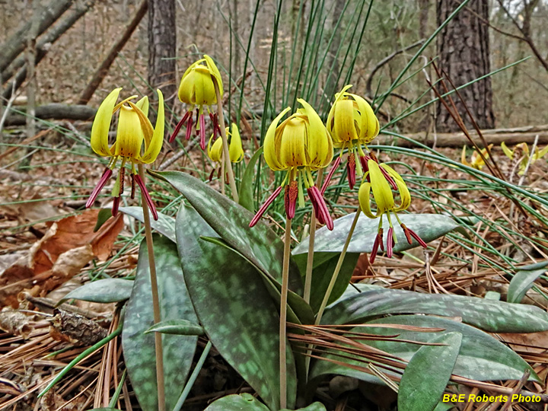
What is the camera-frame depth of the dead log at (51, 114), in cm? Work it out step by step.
Edges: (7, 116), (97, 110)
Actual size across the view ≈ 33.2 cm
Size in the image = √((97 - 7)² + (116 - 110)²) = 90 px
Focal length ≈ 480 px
Depth = focal length × actual size / size in the image = 480 × 33.2 / 90 = 177.1 cm
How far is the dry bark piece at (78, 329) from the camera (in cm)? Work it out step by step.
Edges: (49, 321), (107, 335)
Actual size across the view ≈ 4.7 cm
Size in the image = √((107 - 49)² + (335 - 321)²) = 60 px
Depth = focal length × actual size / size in the image = 480 × 4.7 / 60 = 37.6 cm
